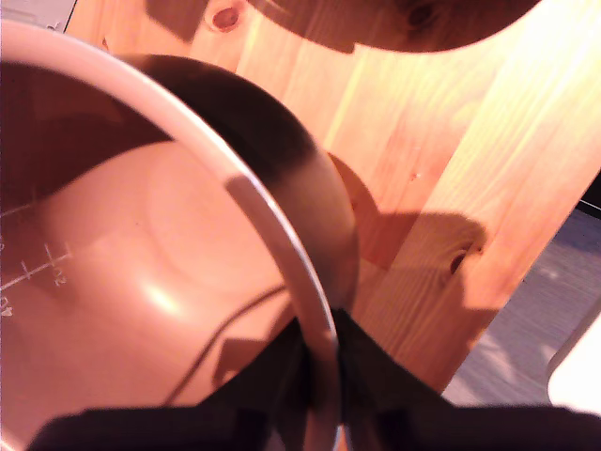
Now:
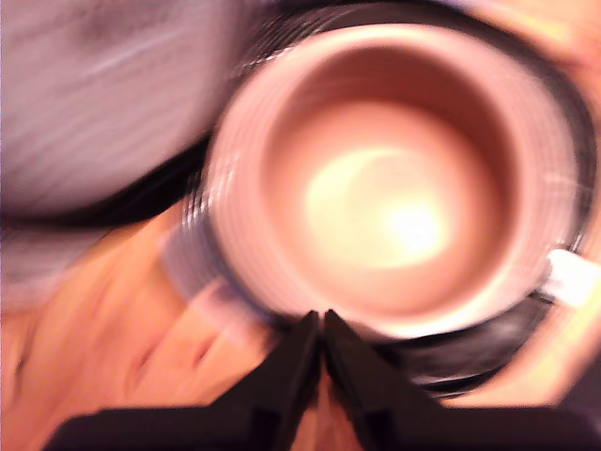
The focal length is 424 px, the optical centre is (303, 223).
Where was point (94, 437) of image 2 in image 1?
on the gripper
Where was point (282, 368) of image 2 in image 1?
on the gripper
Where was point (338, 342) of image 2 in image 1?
on the gripper
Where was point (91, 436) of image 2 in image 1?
on the gripper
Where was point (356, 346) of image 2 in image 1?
on the gripper
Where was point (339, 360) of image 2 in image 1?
on the gripper
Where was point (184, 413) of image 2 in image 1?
on the gripper
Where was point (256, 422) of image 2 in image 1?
on the gripper
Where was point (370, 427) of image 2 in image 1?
on the gripper
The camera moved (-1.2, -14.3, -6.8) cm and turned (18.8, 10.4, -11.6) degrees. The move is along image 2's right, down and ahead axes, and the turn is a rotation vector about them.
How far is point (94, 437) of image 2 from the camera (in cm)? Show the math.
Same point in image 1: it moves with the camera, so can't triangulate
Depth by eye: about 5.5 cm
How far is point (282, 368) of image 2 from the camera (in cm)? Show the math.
Same point in image 1: it moves with the camera, so can't triangulate
Depth by eye: about 9.4 cm
